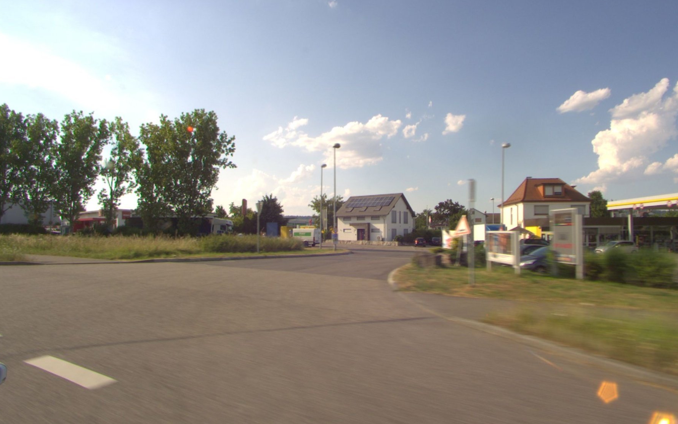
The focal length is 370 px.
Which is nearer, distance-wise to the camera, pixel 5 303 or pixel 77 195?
pixel 5 303

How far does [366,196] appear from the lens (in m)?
77.7

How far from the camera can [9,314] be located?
6406 millimetres

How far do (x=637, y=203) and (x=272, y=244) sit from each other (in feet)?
132

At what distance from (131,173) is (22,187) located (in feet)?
51.6

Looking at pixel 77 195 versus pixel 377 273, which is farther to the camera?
pixel 77 195

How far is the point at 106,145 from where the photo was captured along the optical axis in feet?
189

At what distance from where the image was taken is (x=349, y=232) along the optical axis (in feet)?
242

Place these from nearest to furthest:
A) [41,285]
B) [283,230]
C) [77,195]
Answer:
[41,285] < [283,230] < [77,195]

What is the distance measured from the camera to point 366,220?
71586mm

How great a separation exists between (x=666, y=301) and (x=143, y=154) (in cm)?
5538

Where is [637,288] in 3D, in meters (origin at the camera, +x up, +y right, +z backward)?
(-1.80, 7.28, -9.10)

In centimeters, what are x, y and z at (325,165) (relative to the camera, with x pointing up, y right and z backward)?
(460, -141, -3857)

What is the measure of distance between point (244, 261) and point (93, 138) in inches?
2038

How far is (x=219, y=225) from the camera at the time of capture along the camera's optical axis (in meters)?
55.8

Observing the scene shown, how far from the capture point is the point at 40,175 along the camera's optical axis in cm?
5016

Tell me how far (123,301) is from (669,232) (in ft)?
213

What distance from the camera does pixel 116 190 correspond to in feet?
177

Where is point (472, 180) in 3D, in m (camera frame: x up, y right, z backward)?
(0.74, 3.23, -9.08)

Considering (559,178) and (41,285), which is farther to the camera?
(559,178)

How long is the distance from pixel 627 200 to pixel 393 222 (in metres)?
36.3

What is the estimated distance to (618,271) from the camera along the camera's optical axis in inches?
420

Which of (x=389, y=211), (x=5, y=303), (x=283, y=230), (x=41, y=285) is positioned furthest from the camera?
(x=389, y=211)
